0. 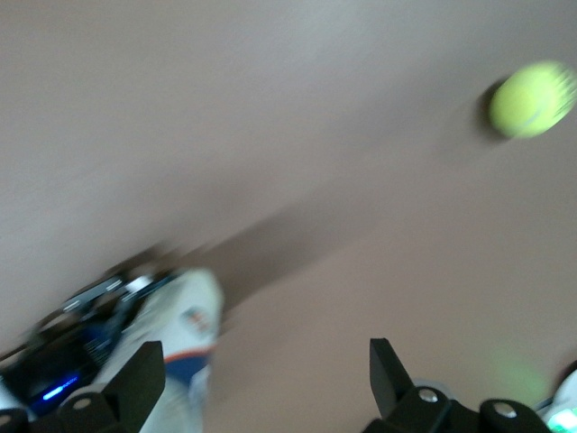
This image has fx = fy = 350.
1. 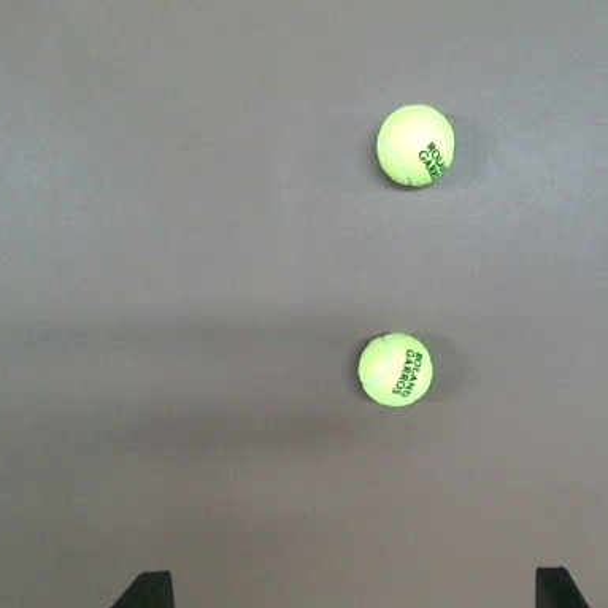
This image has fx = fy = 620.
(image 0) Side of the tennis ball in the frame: right.
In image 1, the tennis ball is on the right.
